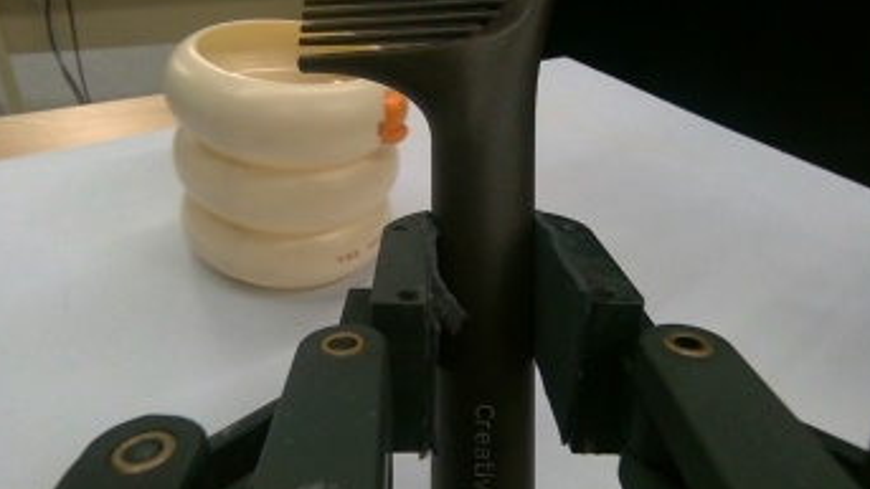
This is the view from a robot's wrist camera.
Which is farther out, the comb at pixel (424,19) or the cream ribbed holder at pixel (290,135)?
the cream ribbed holder
